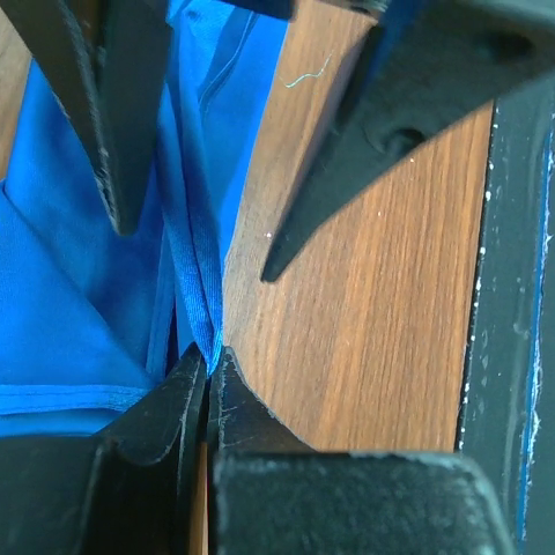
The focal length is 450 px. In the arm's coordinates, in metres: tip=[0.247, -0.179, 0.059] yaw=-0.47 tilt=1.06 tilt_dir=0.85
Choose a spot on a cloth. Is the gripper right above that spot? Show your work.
Cloth: at (82, 306)
Spot straight below the gripper: (169, 355)
Error right in the image ≈ -0.038 m
Error up in the image ≈ 0.017 m
Image right, in the arm's axes = (cos(yaw), sin(yaw)) = (cos(-0.47), sin(-0.47)) = (0.892, -0.453)
Image up, in the arm's axes = (-sin(yaw), cos(yaw)) = (0.453, 0.892)
Move = error right × image right + error up × image up = -0.038 × (0.892, -0.453) + 0.017 × (0.453, 0.892) = (-0.026, 0.032) m
Goal = tip + move = (0.247, -0.179) + (-0.026, 0.032) = (0.221, -0.147) m
Distance to move = √((-0.026)² + 0.032²) = 0.041 m
Lined up (within 0.02 m)? 0.041 ≥ 0.02, so no
